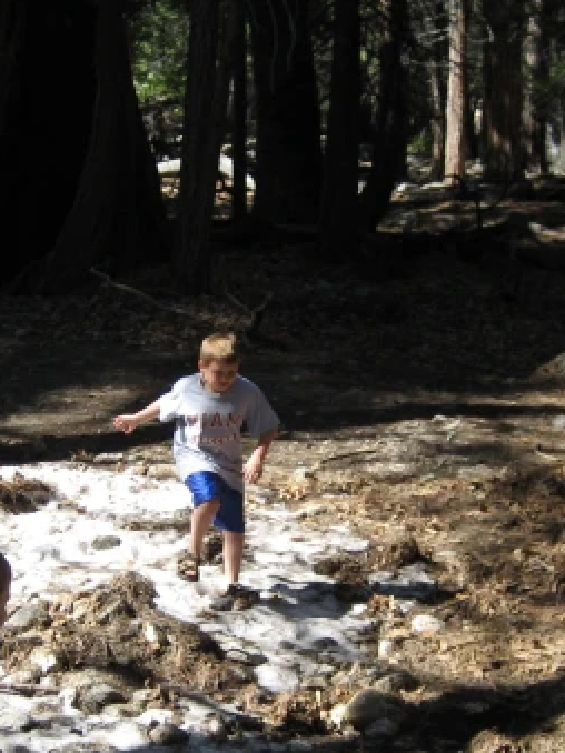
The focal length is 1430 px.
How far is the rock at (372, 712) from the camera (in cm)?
613.7
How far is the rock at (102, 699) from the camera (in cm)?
616.0
